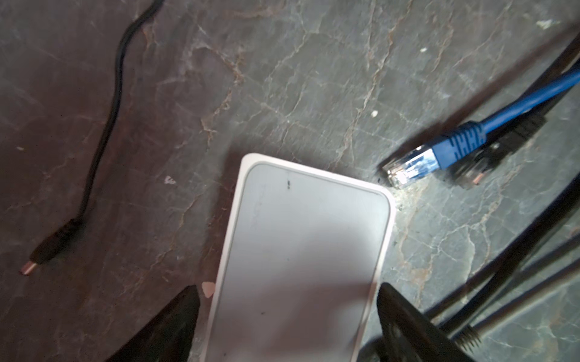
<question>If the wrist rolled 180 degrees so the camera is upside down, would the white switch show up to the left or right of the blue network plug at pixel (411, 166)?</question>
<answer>right</answer>
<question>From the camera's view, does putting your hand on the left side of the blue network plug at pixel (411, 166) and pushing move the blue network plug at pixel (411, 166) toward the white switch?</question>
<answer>no</answer>
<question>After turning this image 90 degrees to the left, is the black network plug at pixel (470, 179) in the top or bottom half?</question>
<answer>top</answer>
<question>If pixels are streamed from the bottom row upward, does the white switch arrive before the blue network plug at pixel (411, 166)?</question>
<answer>yes</answer>
